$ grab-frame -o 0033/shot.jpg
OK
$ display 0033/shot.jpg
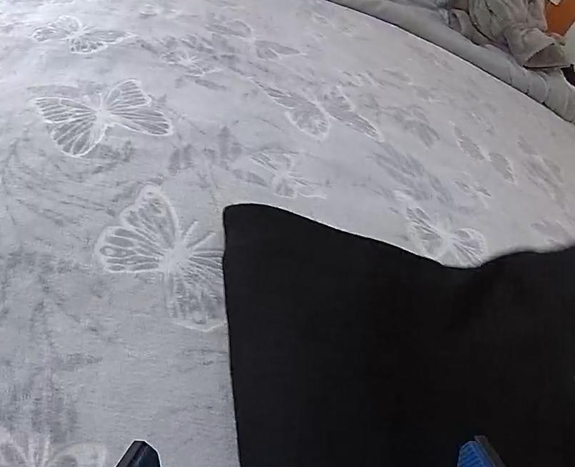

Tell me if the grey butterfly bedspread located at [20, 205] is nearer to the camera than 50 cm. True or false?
true
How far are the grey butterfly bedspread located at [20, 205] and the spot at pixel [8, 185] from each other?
2.6 cm
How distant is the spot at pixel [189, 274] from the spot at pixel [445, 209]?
30.4 cm
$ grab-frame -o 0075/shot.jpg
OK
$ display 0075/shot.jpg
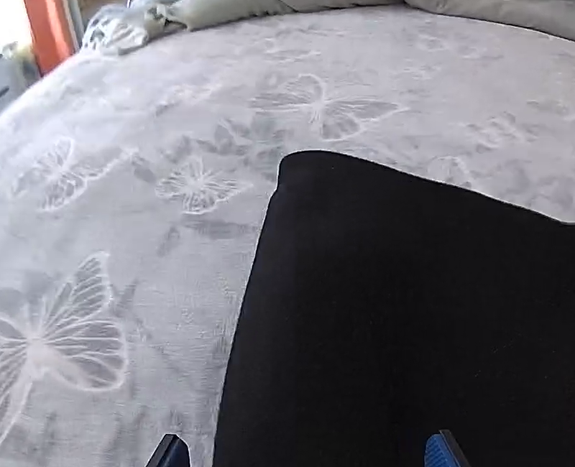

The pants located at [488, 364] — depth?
15.6 cm
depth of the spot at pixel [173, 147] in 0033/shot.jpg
36.8 cm
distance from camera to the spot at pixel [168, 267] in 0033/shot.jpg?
27.7 cm
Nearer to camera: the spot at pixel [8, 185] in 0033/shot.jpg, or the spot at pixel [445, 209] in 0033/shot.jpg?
the spot at pixel [8, 185] in 0033/shot.jpg
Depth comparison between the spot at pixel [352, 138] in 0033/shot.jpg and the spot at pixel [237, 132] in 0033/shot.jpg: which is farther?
the spot at pixel [352, 138] in 0033/shot.jpg
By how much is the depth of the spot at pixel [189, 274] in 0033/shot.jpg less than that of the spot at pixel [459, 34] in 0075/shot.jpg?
40.2 cm
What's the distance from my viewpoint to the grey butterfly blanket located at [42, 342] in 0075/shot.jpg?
23.3 cm
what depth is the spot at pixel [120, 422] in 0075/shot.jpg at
19.2 cm
